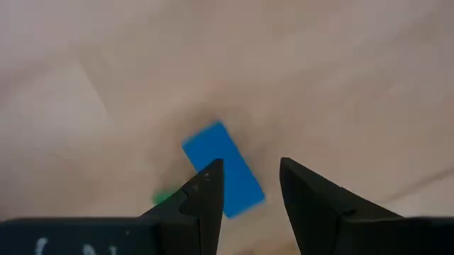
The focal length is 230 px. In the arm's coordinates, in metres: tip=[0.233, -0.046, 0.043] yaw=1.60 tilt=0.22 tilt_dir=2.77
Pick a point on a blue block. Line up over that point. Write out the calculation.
Blue block: at (210, 145)
Spot straight below the gripper: (240, 151)
Offset right in the image ≈ -0.019 m
Offset up in the image ≈ 0.005 m
Image right, in the arm's axes = (cos(yaw), sin(yaw)) = (cos(1.60), sin(1.60)) = (-0.029, 1.000)
Image up, in the arm's axes = (-sin(yaw), cos(yaw)) = (-1.000, -0.029)
Move = offset right * image right + offset up * image up = -0.019 * (-0.029, 1.000) + 0.005 * (-1.000, -0.029) = (-0.004, -0.019) m
Goal = tip + move = (0.233, -0.046) + (-0.004, -0.019) = (0.229, -0.065) m
Distance to move = sqrt((-0.004)^2 + (-0.019)^2) = 0.019 m
Lined up to begin with (within 0.02 m)? 0.019 < 0.02, so yes
